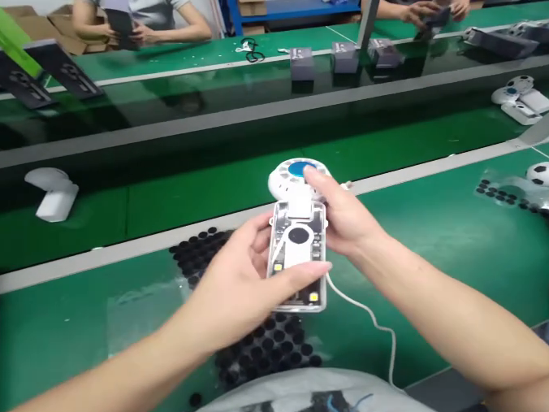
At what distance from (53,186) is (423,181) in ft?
2.566

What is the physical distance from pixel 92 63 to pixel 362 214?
1.591m

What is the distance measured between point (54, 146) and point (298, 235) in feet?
2.528

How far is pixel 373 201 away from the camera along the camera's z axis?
20.45 inches

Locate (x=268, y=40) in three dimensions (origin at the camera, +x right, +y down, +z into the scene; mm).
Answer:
(-27, -968, 993)

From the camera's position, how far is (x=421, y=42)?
42.18 inches

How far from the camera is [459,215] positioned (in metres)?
0.476

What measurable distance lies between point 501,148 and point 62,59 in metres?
1.219

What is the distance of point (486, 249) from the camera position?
43.9cm

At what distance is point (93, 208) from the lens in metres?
0.585

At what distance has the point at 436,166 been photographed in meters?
0.557

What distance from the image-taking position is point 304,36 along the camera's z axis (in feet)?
3.267

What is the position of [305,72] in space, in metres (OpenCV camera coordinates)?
(0.105, -0.607, 0.783)

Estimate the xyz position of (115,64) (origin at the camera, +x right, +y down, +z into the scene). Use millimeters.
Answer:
(-755, -895, 1166)

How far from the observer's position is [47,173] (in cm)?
58.0

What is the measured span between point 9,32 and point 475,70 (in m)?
1.662

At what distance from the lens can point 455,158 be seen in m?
0.563

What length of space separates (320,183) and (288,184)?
30mm
